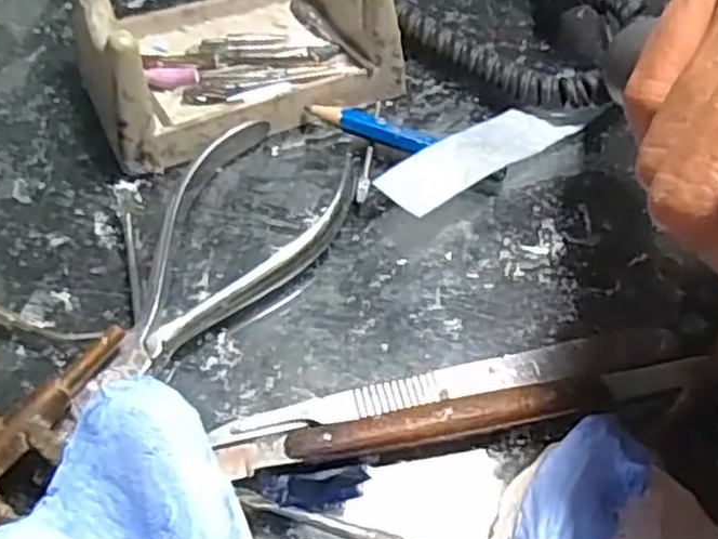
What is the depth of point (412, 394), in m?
0.21
